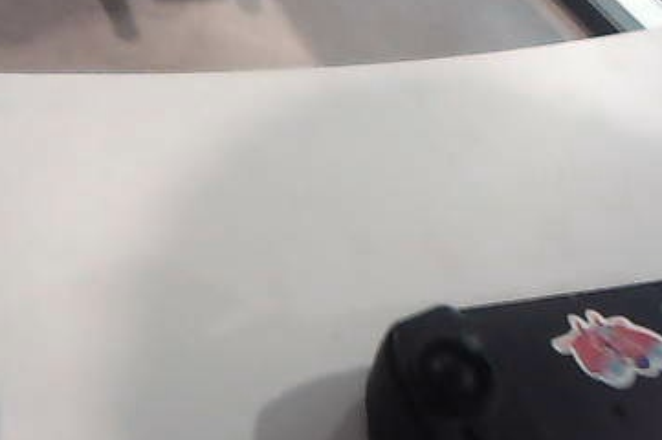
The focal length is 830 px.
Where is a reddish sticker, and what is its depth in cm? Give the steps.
Position in the image: (615, 349)
Opposite edges: (570, 329), (659, 371)
Size in pixels = √((659 − 570)² + (371 − 329)²) = 98 px
Actual size ≈ 3.7 cm
Depth = focal length × actual size / size in pixels = 830 × 3.7 / 98 = 31.3 cm
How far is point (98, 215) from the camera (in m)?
0.350
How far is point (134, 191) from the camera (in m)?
0.363
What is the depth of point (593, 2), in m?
1.917
